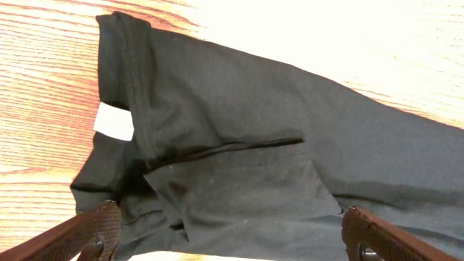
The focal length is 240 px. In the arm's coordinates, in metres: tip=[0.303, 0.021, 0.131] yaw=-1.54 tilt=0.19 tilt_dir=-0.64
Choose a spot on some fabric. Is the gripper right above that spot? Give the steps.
Fabric: at (263, 148)
Going straight down, the gripper lands at: (215, 123)
Offset right in the picture ≈ 0.047 m
Offset up in the picture ≈ -0.026 m
Picture right, in the arm's axes = (cos(yaw), sin(yaw)) = (cos(-1.54), sin(-1.54)) = (0.031, -1.000)
Picture up, in the arm's axes = (-sin(yaw), cos(yaw)) = (1.000, 0.031)
Move = offset right × picture right + offset up × picture up = 0.047 × (0.031, -1.000) + (-0.026) × (1.000, 0.031) = (-0.025, -0.048) m
Target = tip + move = (0.303, 0.021) + (-0.025, -0.048) = (0.278, -0.027) m
Length of the move = √((-0.025)² + (-0.048)²) = 0.054 m
Lined up (within 0.02 m)? 0.054 ≥ 0.02, so no
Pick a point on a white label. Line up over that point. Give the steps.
White label: at (113, 125)
Going straight down, the gripper lands at: (215, 123)
Offset right in the picture ≈ -0.091 m
Offset up in the picture ≈ 0.001 m
Picture right, in the arm's axes = (cos(yaw), sin(yaw)) = (cos(-1.54), sin(-1.54)) = (0.031, -1.000)
Picture up, in the arm's axes = (-sin(yaw), cos(yaw)) = (1.000, 0.031)
Move = offset right × picture right + offset up × picture up = -0.091 × (0.031, -1.000) + 0.001 × (1.000, 0.031) = (-0.002, 0.091) m
Target = tip + move = (0.303, 0.021) + (-0.002, 0.091) = (0.301, 0.112) m
Length of the move = √((-0.002)² + 0.091²) = 0.091 m
Lined up before the move (within 0.02 m)? 0.091 ≥ 0.02, so no
